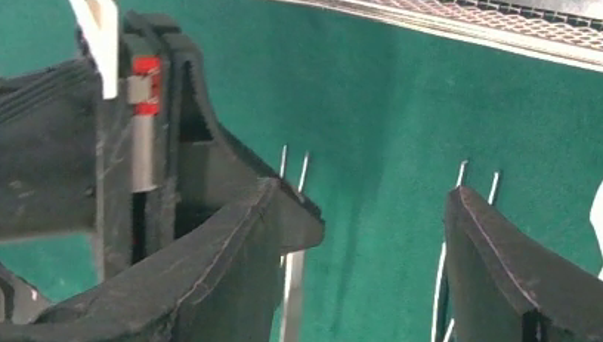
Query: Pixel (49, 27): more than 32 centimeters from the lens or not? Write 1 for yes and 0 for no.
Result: 1
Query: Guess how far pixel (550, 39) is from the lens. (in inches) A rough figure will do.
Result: About 8 inches.
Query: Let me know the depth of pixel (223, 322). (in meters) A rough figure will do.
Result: About 0.09 meters.
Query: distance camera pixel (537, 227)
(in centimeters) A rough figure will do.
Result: About 28 centimeters.
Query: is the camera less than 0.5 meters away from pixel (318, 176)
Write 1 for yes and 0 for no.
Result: 1
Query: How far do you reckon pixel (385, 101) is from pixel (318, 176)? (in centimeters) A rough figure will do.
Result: About 6 centimeters.
